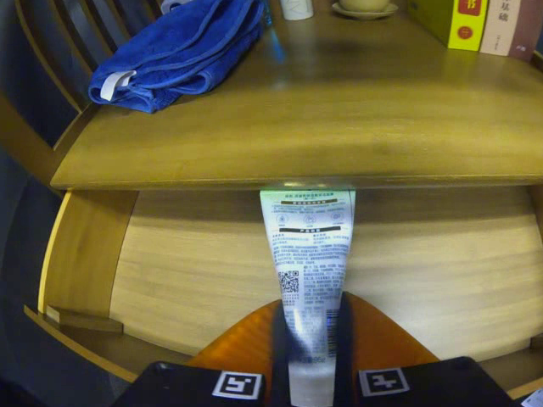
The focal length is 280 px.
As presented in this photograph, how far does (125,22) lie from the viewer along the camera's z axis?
272mm

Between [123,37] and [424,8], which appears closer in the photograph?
[424,8]

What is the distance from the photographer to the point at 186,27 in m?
0.22

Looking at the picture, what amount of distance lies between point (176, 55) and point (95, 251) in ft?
0.82

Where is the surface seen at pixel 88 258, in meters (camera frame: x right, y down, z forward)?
(-0.206, 0.071, 0.254)

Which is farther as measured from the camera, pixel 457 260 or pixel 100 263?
pixel 100 263

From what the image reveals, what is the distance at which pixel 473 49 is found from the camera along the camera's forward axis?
7.53 inches

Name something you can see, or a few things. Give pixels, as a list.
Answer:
- soft white plastic tube (308, 256)

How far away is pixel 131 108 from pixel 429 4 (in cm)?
36.0

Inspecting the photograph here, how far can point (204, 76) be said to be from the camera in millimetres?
212

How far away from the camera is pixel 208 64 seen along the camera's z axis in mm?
212

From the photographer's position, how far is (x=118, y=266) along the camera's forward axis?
298 mm

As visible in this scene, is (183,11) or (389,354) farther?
(183,11)

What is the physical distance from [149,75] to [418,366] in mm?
294

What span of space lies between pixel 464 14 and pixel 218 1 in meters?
0.25

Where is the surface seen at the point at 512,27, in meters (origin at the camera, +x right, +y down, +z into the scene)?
(0.242, -0.214, 0.143)

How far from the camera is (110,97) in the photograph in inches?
8.50

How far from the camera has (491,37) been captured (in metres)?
0.17
